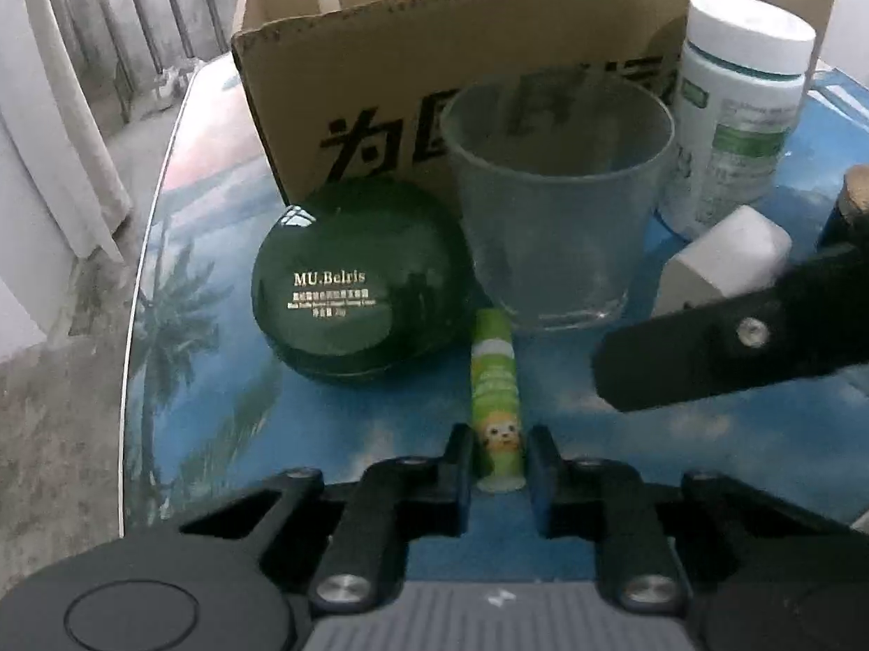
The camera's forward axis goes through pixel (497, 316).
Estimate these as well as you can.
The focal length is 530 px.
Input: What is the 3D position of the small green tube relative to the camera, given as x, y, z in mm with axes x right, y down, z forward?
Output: (0, 22, 156)
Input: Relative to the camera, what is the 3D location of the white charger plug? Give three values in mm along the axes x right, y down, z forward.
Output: (77, -22, 163)
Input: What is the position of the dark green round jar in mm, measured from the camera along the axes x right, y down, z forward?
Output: (-42, -9, 156)
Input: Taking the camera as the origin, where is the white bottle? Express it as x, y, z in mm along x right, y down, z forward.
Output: (92, -77, 171)
